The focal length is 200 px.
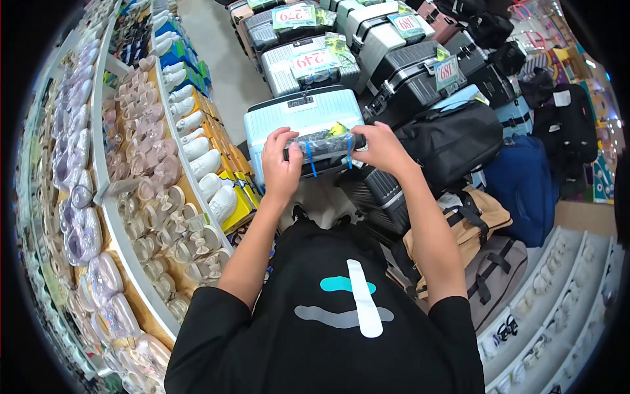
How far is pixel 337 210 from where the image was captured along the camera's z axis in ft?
4.619

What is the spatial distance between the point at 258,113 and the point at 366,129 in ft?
1.589

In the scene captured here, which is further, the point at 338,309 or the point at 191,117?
the point at 191,117

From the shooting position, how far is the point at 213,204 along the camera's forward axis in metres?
0.689

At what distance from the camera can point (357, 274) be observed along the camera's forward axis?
36.7 cm

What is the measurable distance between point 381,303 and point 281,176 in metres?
0.282

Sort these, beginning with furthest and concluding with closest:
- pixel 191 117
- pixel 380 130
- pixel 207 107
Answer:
pixel 207 107
pixel 191 117
pixel 380 130

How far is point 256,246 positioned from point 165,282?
0.502m

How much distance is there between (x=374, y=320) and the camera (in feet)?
0.804

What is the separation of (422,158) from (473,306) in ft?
1.938

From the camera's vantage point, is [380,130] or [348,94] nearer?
[380,130]

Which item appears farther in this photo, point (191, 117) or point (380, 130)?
point (191, 117)

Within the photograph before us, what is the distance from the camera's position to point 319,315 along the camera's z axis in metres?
0.244

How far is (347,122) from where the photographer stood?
0.695 meters

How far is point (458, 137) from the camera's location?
0.472 m

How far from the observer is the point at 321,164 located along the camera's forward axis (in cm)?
75.5

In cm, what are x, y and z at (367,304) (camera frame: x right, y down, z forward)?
(7.0, 16.7, 28.0)

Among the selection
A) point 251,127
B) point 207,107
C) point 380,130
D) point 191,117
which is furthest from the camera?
point 207,107

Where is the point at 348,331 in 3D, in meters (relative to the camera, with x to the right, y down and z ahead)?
(0.034, 0.178, 0.227)

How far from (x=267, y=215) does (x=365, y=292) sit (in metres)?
0.226

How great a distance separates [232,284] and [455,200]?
2.493 ft

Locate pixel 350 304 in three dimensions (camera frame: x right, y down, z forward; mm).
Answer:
(43, 165, 282)

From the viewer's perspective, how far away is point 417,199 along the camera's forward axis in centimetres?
33.8
